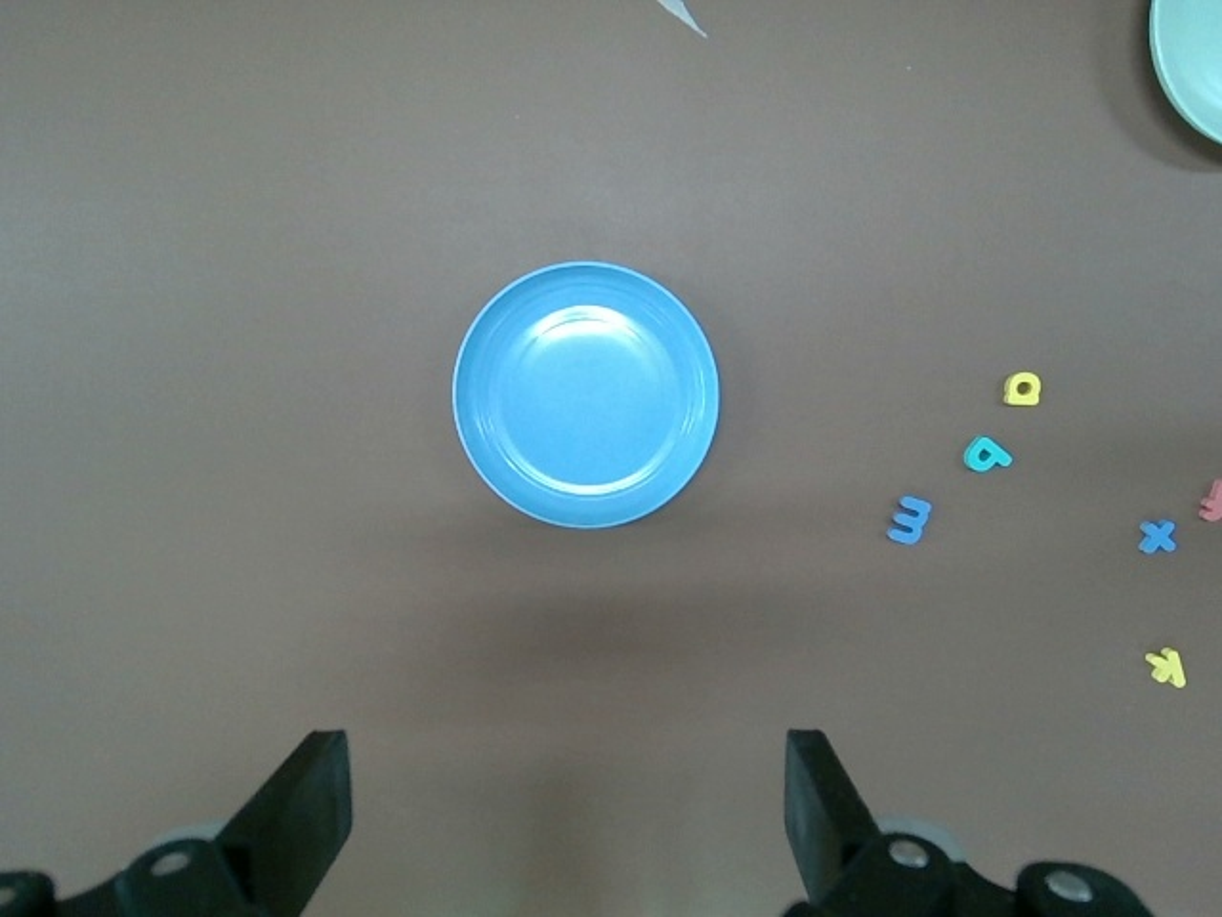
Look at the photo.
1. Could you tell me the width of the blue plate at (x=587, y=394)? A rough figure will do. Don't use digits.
Twenty centimetres.
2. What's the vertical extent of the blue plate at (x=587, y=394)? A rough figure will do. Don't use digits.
Two centimetres.
